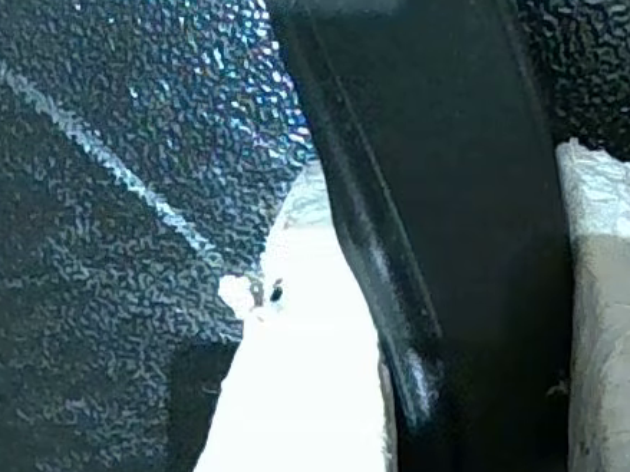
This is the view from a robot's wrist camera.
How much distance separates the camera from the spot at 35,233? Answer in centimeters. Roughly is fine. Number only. 14
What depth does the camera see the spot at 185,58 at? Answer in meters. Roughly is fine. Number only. 0.13
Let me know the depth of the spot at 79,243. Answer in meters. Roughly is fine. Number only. 0.14
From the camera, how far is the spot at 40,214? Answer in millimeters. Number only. 137
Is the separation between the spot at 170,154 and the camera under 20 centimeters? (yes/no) Yes.
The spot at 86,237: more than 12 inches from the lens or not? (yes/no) No.
